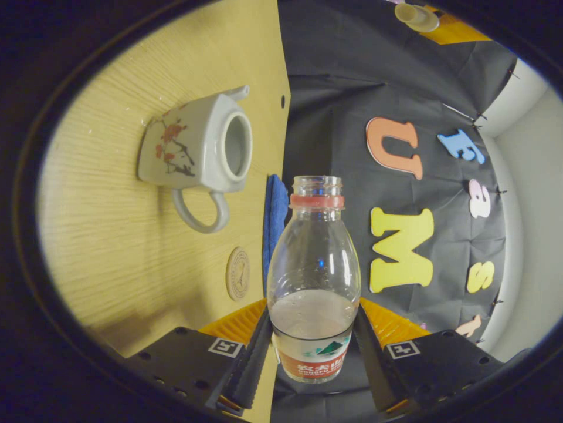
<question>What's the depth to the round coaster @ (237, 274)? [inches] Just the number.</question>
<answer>12.2</answer>
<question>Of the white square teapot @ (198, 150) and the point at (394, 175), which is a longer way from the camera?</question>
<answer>point at (394, 175)</answer>
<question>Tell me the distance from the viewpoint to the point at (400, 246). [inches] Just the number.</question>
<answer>24.1</answer>
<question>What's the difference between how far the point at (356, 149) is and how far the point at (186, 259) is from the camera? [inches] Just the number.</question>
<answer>20.9</answer>
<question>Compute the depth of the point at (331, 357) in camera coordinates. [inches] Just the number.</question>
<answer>3.8</answer>
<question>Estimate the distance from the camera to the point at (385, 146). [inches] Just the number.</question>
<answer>28.3</answer>
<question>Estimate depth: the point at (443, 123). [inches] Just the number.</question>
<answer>28.7</answer>
